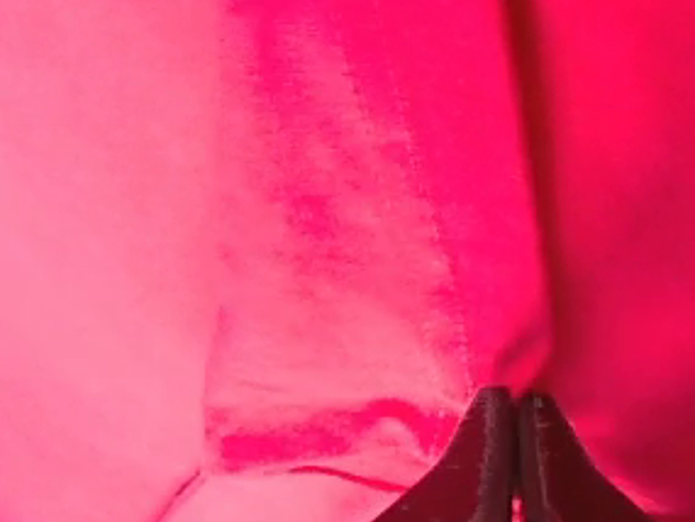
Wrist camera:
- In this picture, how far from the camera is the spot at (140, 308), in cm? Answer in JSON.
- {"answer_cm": 21.7}
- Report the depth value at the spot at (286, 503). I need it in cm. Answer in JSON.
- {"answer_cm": 22.4}
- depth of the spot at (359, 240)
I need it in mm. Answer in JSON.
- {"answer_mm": 155}
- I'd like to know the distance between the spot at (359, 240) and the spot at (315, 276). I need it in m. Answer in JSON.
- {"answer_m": 0.015}
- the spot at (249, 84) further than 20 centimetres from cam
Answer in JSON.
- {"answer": false}
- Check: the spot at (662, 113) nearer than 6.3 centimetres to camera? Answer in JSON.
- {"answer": false}
